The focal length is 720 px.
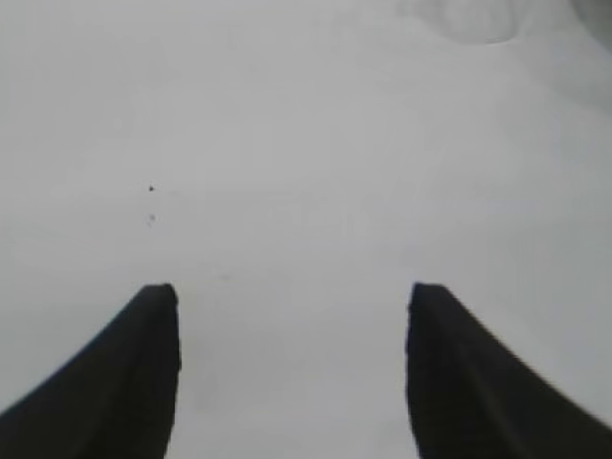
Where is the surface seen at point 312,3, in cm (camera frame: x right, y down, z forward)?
(0.5, -15.6, 48.4)

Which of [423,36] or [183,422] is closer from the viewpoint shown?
[183,422]

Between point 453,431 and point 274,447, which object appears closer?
point 453,431

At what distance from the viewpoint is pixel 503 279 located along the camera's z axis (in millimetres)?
376

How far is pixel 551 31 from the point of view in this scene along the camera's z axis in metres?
0.461

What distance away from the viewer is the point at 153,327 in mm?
103

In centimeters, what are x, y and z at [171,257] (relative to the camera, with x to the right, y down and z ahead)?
(-7.3, 1.5, 39.1)

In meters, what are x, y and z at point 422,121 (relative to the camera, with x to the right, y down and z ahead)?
(0.070, -0.065, 0.430)

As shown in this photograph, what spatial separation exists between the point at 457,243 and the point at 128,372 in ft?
1.028

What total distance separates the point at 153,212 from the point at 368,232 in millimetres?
122

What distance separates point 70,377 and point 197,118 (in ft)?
1.183

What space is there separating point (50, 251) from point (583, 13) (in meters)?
0.366

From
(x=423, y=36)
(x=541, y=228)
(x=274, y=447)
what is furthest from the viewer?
(x=423, y=36)

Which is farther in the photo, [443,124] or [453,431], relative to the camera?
[443,124]

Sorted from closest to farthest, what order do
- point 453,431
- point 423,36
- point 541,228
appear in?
point 453,431 < point 541,228 < point 423,36

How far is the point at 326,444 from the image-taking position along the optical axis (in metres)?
0.339

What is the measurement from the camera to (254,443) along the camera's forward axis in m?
0.341

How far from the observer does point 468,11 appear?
0.473 m

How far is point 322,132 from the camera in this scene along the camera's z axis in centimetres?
42.9

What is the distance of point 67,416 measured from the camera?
8.1 centimetres

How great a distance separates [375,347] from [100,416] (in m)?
0.288

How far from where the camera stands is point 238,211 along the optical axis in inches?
15.89

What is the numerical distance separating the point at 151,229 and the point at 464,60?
22.2 centimetres
